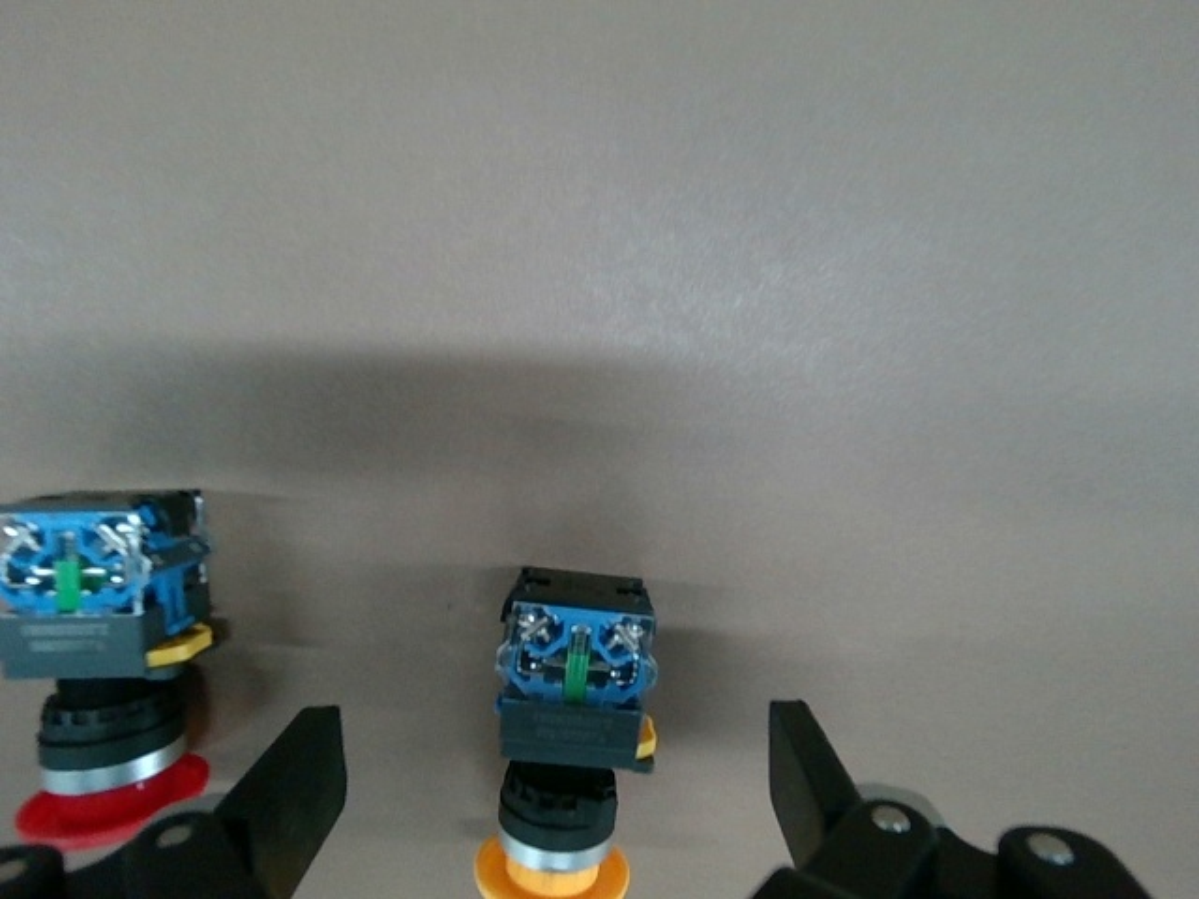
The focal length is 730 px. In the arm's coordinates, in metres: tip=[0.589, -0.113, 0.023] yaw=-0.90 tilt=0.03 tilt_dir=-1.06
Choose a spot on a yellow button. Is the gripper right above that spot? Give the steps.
Yellow button: pixel (572, 729)
Where the gripper would land: (557, 696)
Offset right in the image ≈ 0.004 m
Offset up in the image ≈ -0.008 m
Image right, in the arm's axes = (cos(yaw), sin(yaw)) = (cos(-0.90), sin(-0.90)) = (0.622, -0.783)
Image up, in the arm's axes = (-sin(yaw), cos(yaw)) = (0.783, 0.622)
Move = offset right × image right + offset up × image up = 0.004 × (0.622, -0.783) + (-0.008) × (0.783, 0.622) = (-0.004, -0.008) m
Goal = tip + move = (0.589, -0.113) + (-0.004, -0.008) = (0.585, -0.121) m
Length of the move = √((-0.004)² + (-0.008)²) = 0.009 m
Lined up (within 0.02 m)? 0.009 < 0.02, so yes
